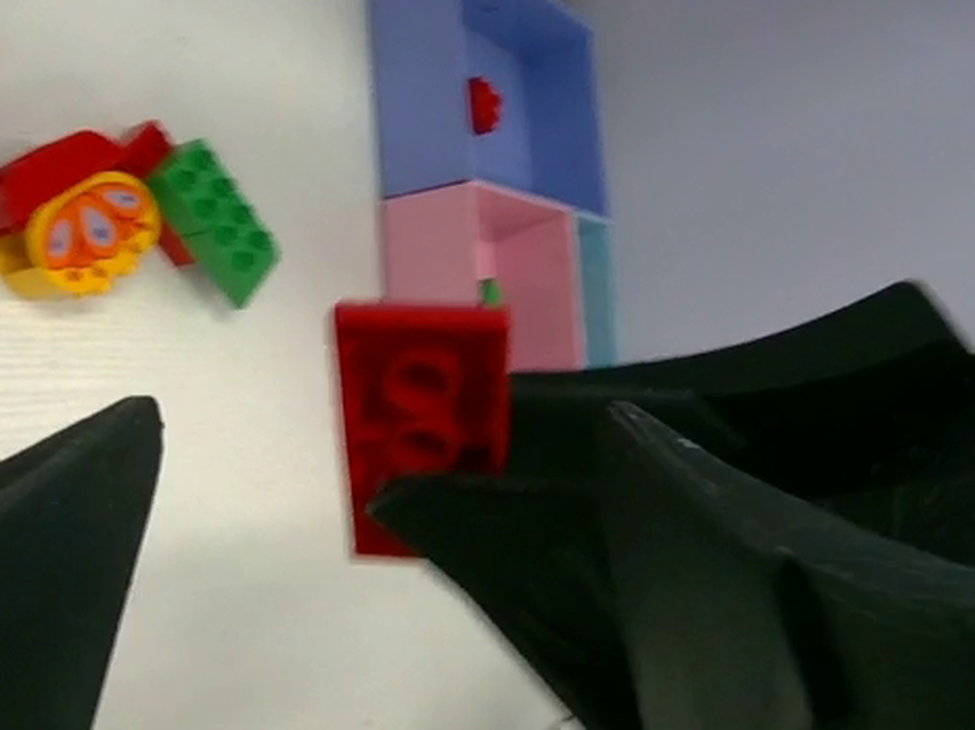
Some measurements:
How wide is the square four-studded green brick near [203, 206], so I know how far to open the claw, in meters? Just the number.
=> 0.033
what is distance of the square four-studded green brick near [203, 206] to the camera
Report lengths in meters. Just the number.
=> 0.372
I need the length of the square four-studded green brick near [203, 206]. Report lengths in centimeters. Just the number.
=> 7.3
